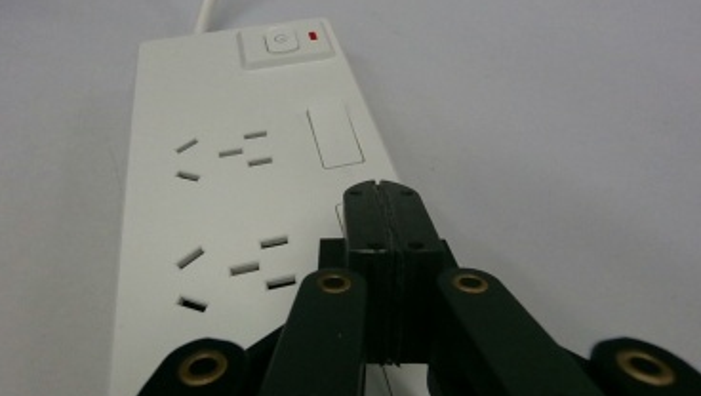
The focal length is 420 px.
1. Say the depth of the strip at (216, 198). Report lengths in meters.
0.125 m
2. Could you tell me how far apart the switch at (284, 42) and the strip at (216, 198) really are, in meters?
0.079 m
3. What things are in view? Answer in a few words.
A white power strip with its cord, and a black gripper.
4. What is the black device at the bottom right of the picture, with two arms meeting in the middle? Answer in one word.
Gripper
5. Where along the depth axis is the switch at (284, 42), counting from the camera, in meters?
0.169 m
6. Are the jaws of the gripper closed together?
Yes, the jaws are closed together.
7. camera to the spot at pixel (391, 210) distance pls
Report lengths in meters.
0.090 m
